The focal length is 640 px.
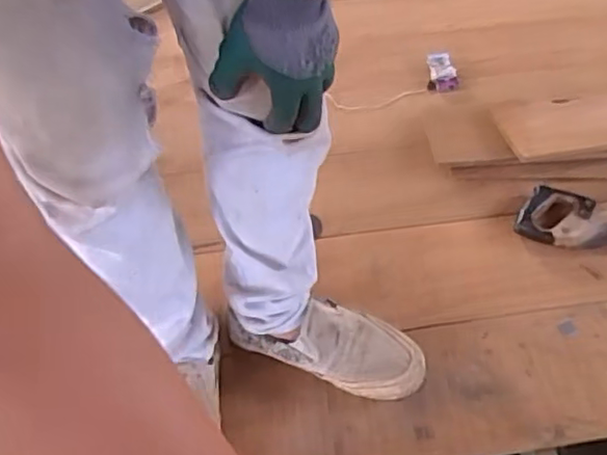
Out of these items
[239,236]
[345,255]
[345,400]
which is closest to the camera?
[239,236]

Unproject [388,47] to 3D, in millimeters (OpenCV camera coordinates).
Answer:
(185, -393, 1357)

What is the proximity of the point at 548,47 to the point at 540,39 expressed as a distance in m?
0.040

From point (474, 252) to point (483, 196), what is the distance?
0.119 meters

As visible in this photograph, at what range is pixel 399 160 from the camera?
109.2 centimetres

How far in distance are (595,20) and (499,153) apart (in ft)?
1.992

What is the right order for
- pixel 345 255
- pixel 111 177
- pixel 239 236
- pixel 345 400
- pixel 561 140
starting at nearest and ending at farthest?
1. pixel 111 177
2. pixel 239 236
3. pixel 345 400
4. pixel 345 255
5. pixel 561 140

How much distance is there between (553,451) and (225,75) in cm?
59.6

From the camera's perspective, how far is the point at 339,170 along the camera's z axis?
106.9 cm

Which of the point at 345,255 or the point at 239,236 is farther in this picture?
the point at 345,255

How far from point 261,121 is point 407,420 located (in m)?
0.426

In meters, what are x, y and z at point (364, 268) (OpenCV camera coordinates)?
(0.091, 0.059, 0.944)

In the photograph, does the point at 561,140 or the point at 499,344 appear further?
the point at 561,140

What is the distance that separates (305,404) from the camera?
32.99 inches

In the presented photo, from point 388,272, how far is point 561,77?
58.1cm

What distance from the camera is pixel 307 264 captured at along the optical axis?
2.676ft

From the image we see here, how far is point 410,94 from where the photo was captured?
121.7 cm

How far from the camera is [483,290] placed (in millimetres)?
921

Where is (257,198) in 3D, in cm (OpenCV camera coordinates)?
(-5.0, -3.3, 71.6)

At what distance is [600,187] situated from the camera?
101.3cm

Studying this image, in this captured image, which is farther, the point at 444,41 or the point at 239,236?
the point at 444,41

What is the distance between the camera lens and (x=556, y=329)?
0.872m

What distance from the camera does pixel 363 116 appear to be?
115.5cm
